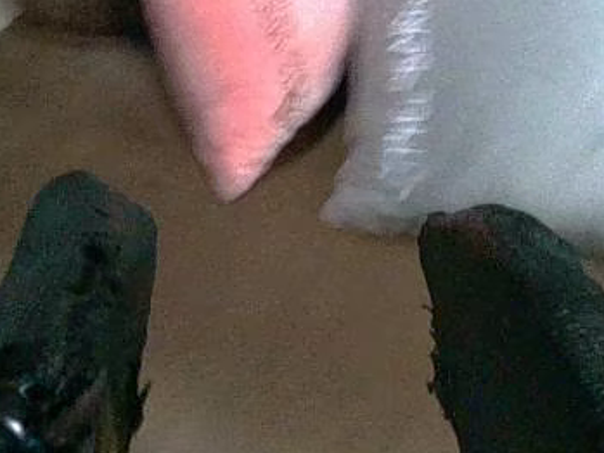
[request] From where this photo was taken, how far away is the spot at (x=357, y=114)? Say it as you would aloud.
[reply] Fifty-eight centimetres.
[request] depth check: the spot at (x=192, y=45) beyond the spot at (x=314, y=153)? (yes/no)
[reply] No.
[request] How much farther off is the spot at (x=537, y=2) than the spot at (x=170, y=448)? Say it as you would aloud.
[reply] Nine centimetres.
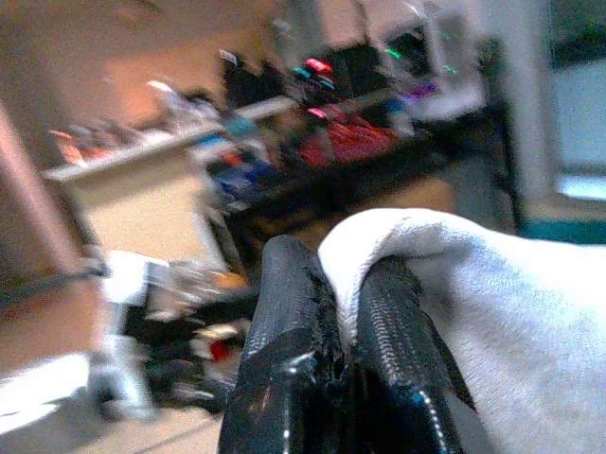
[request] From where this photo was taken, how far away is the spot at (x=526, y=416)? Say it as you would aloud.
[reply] Nine centimetres.
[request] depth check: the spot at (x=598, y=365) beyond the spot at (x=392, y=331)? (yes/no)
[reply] Yes.
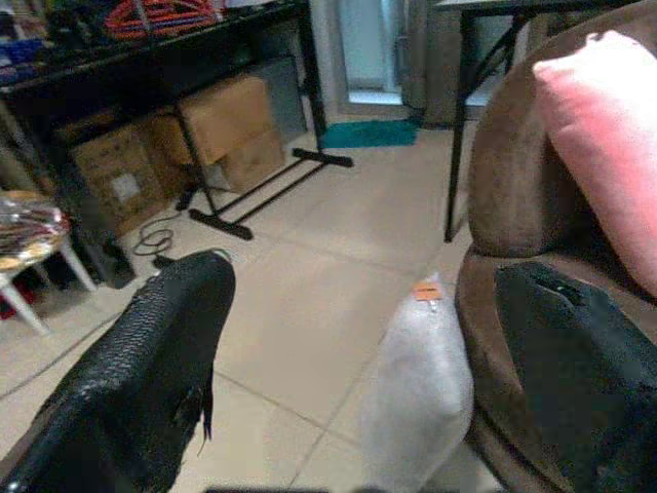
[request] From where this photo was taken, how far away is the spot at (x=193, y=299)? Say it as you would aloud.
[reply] Seven centimetres.
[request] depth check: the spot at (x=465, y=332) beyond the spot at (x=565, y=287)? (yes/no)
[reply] Yes.
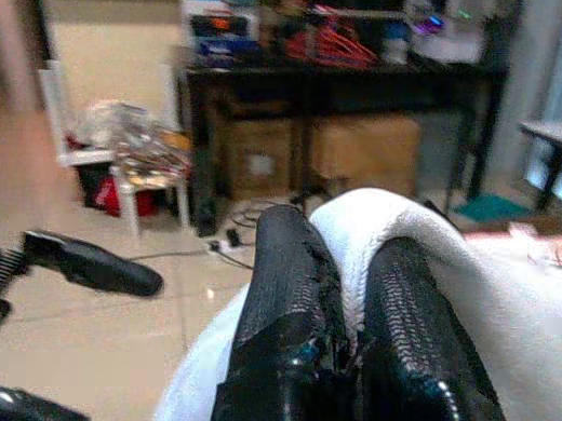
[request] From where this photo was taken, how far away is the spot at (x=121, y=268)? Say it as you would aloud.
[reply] Twenty-five centimetres.
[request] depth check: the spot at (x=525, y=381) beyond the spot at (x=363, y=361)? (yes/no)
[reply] Yes.
